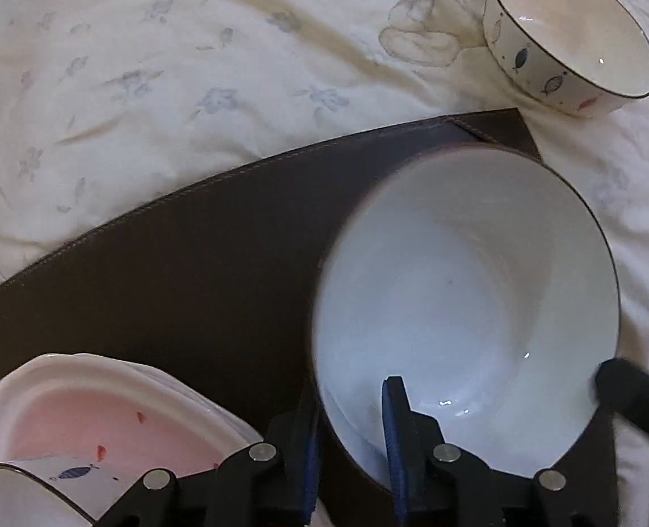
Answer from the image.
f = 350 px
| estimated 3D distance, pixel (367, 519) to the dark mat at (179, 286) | 5.7 inches. |
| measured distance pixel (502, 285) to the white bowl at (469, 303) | 0.6 inches. |
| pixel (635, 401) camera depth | 2.8 inches. |
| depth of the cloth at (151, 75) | 6.9 inches. |
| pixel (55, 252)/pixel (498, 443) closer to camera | Pixel (498, 443). |
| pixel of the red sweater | Red sweater not found. |
